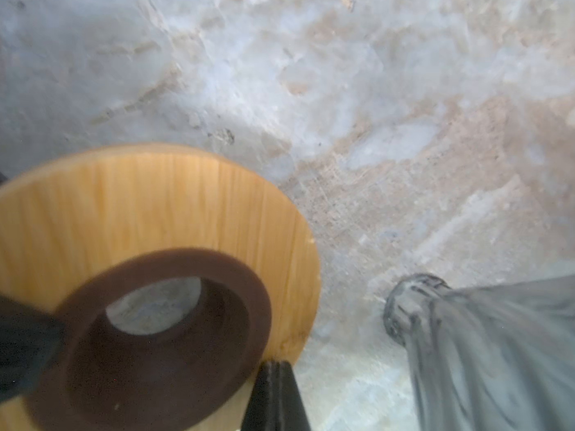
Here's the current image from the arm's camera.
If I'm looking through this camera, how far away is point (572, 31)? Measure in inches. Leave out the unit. 4.6
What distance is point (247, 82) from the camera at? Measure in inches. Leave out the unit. 3.7
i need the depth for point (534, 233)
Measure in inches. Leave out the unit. 5.1
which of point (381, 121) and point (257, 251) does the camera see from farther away point (381, 121)
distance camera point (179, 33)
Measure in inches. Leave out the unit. 3.4
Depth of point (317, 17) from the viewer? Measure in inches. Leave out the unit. 3.8
